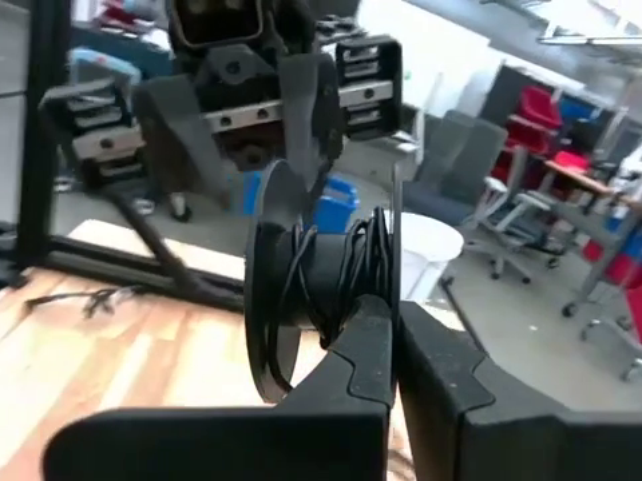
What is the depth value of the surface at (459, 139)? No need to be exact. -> Around 294 centimetres.
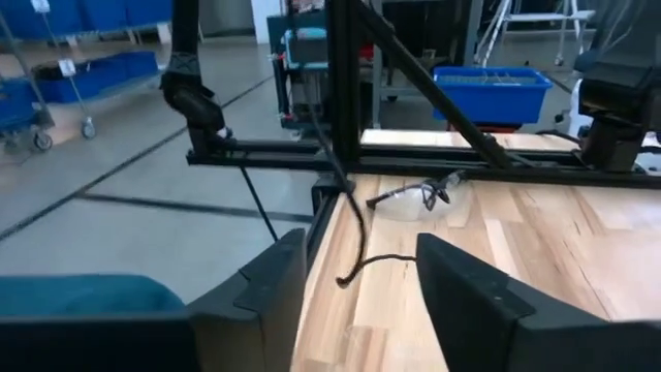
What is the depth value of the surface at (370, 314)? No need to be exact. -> Around 29 centimetres.
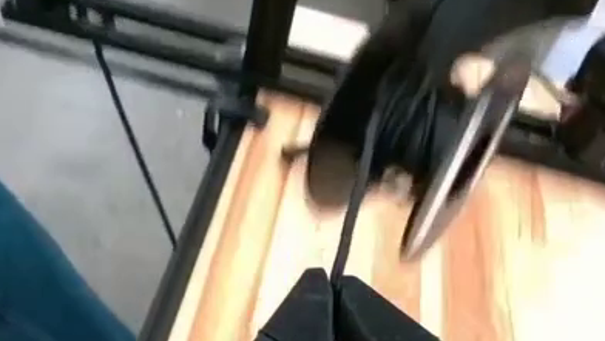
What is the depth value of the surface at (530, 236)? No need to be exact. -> Around 48 centimetres.
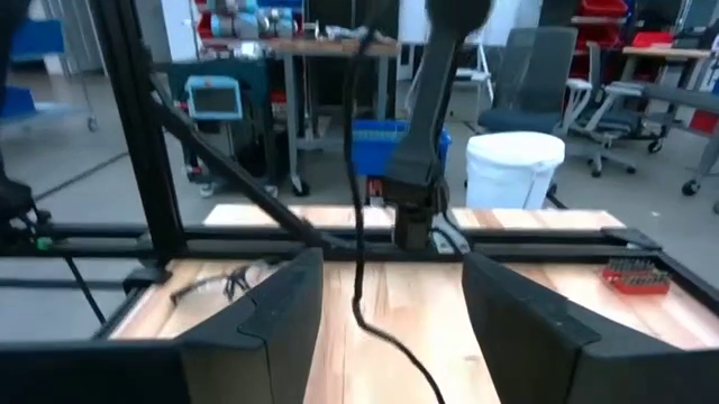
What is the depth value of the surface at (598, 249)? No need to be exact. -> Around 55 centimetres.
